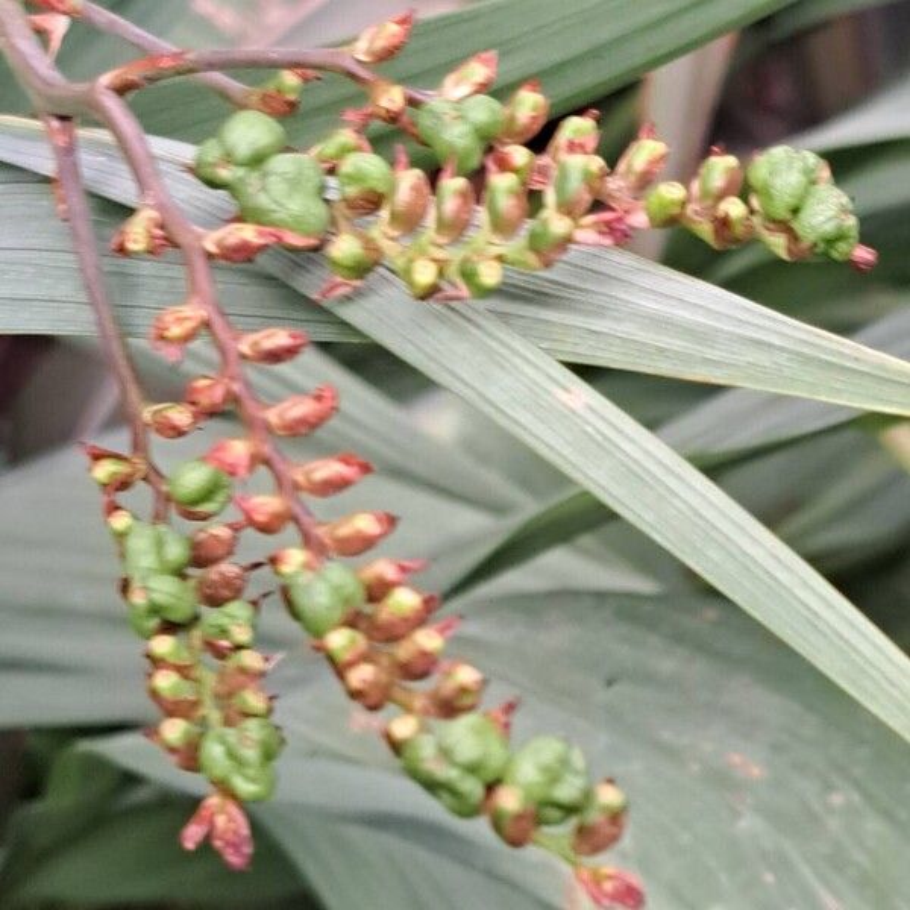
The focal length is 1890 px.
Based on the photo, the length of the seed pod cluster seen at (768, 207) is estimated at 19 mm.
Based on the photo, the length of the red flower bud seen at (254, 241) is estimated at 11 mm.
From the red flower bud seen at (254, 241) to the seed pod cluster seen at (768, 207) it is 47 mm.
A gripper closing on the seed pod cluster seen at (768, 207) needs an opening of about 9 mm.
